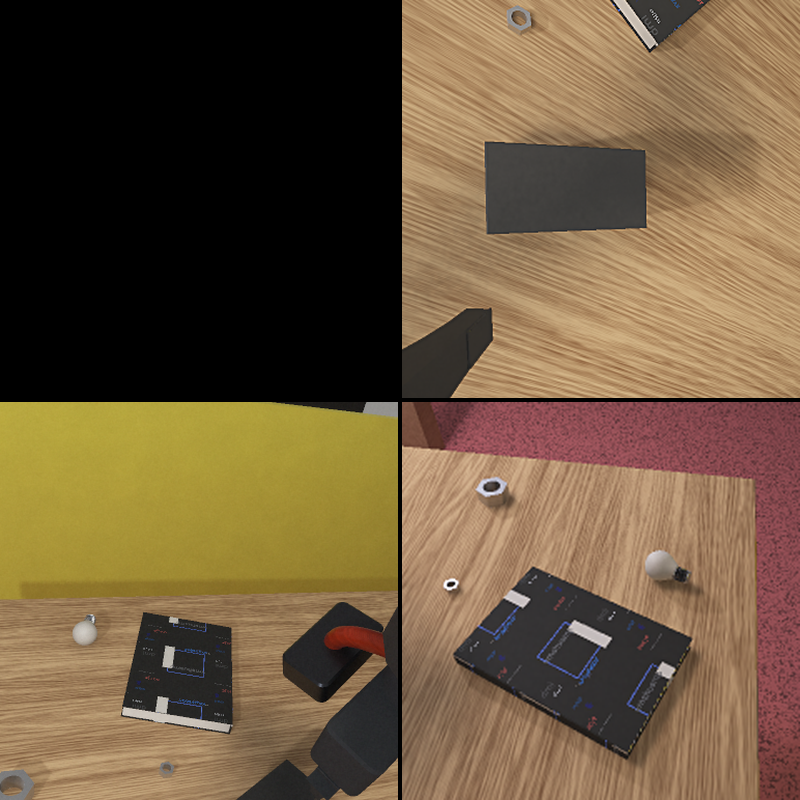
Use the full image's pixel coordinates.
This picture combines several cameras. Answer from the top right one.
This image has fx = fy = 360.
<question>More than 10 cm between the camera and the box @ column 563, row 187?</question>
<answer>yes</answer>
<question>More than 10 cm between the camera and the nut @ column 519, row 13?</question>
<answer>yes</answer>
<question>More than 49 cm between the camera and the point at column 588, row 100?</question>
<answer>no</answer>
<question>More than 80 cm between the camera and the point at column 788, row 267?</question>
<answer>no</answer>
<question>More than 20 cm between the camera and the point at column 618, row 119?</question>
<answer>yes</answer>
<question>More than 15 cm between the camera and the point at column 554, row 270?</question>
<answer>yes</answer>
